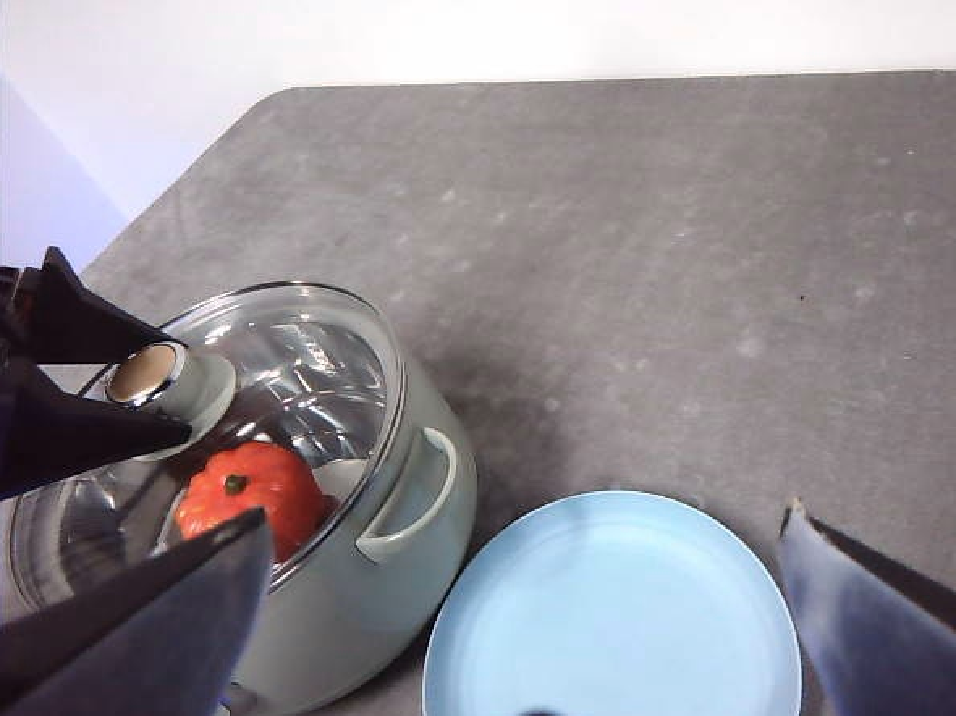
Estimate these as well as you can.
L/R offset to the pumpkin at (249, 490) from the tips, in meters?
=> Left: 0.157 m.
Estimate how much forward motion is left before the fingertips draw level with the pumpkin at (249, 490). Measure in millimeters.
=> Roughly 249 mm.
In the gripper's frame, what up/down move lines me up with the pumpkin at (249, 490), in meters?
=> Down: 0.132 m.
